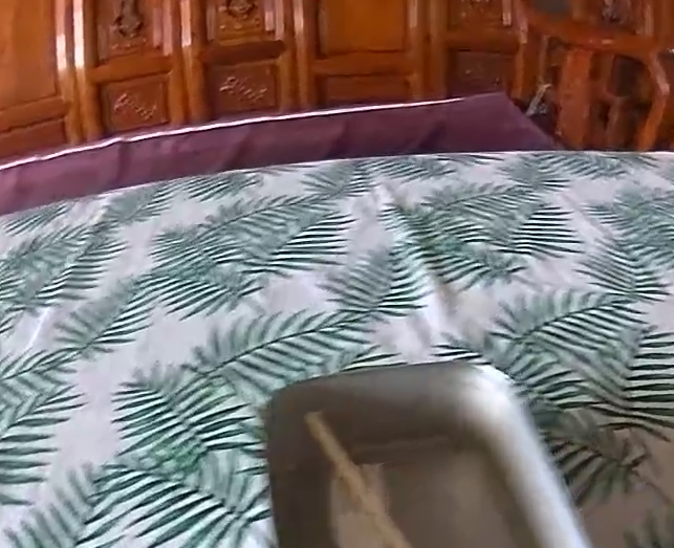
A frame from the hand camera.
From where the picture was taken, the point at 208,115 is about 128.8 cm away.
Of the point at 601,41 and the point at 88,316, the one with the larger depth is the point at 601,41.
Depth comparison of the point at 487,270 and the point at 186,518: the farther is the point at 487,270.
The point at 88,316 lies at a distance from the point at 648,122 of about 76.4 cm.
